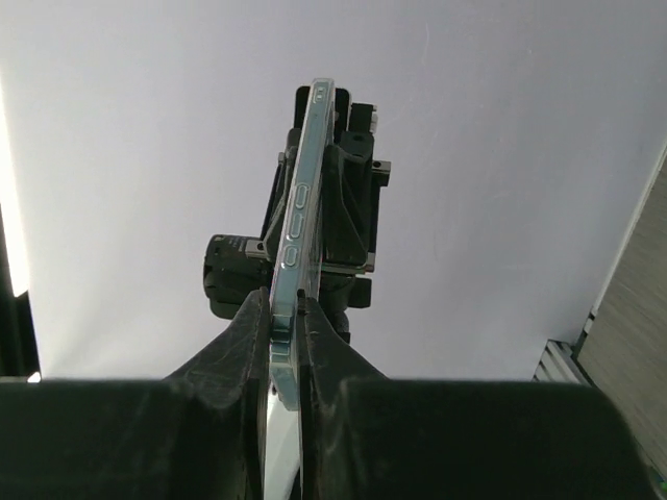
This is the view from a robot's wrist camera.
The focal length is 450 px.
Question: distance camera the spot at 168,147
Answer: 0.674 meters.

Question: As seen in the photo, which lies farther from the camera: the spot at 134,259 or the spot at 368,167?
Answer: The spot at 134,259.

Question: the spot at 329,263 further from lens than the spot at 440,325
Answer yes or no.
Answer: No.

